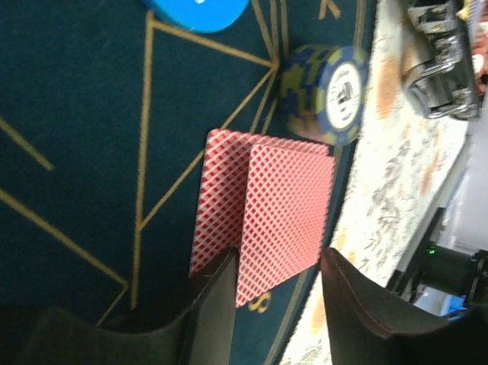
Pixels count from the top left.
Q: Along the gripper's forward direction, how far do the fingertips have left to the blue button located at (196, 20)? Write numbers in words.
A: Twenty-six millimetres.
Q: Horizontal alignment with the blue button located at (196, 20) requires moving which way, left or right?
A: Left.
